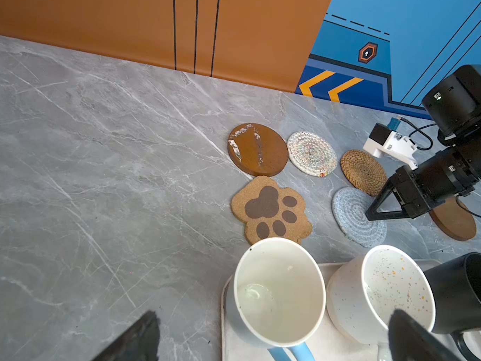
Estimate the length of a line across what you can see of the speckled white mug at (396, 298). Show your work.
Real size: about 10.6 cm
Endpoints: (354, 340), (423, 273)
Size in pixels = sqrt((423 - 354)^2 + (340 - 273)^2) = 96 px
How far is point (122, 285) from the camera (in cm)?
25.7
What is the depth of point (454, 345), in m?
0.344
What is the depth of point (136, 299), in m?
0.255
